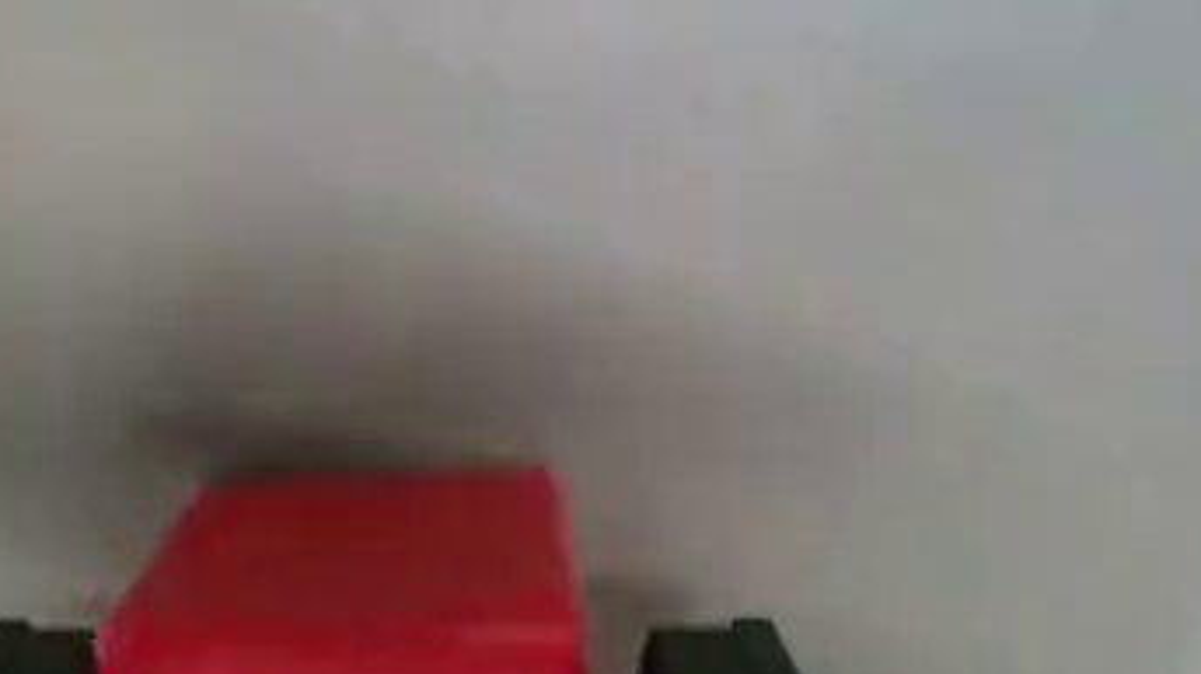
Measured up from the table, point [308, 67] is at 0 mm.
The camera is 174 mm above the table.
